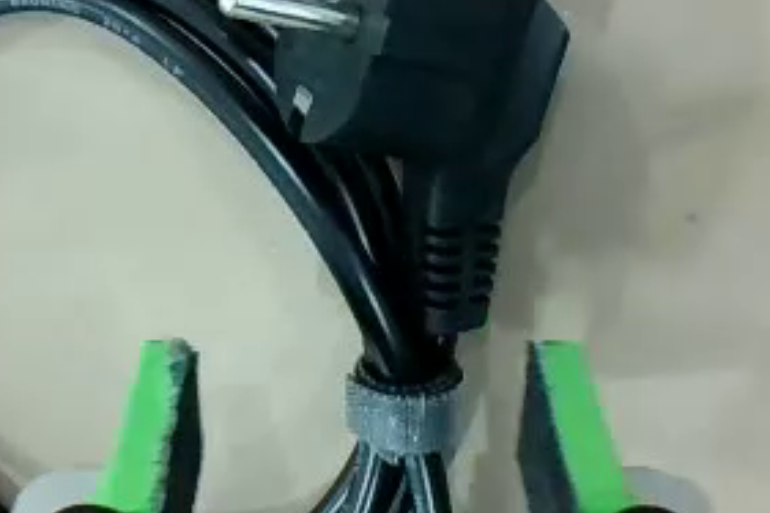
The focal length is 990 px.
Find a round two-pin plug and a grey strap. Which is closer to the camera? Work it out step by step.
Round two-pin plug: pixel (431, 45), depth ≈ 12.5 cm
Grey strap: pixel (398, 418), depth ≈ 15.5 cm
Depths: 12.5 < 15.5
Answer: round two-pin plug
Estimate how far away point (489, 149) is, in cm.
13.8
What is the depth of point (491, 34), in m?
0.127
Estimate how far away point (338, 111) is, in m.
0.131
